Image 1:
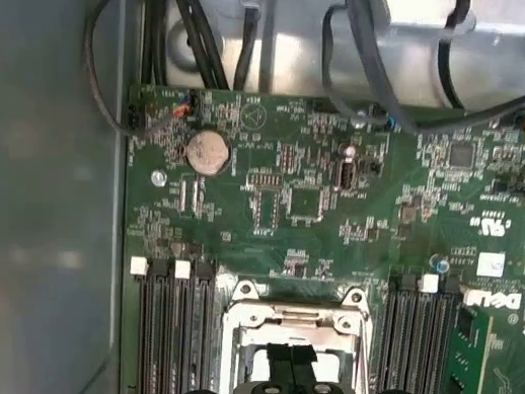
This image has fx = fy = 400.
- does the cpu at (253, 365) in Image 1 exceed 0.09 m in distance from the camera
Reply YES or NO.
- YES
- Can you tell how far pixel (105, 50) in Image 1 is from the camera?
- Around 0.172 m.
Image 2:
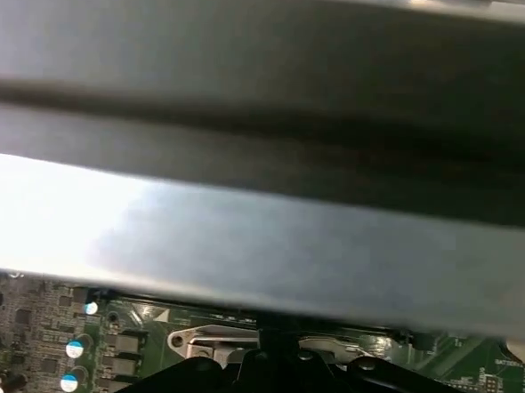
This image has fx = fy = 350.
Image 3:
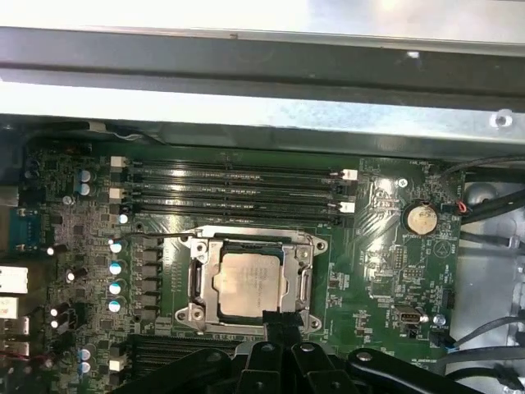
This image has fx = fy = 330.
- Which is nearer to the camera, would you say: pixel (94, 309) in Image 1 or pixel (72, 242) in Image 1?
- Pixel (72, 242) in Image 1 is closest.
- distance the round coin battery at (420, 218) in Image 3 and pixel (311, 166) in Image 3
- Estimated: 0.081 m.
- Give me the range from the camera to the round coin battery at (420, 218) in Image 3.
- 0.219 m or so.
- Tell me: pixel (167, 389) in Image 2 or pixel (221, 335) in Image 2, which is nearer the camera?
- Pixel (167, 389) in Image 2 is the nearer one.
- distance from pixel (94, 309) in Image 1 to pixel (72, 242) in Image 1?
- The distance is about 0.041 m.
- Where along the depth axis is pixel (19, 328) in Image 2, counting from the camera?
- About 0.166 m.
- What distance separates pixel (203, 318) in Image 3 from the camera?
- Approximately 0.227 m.
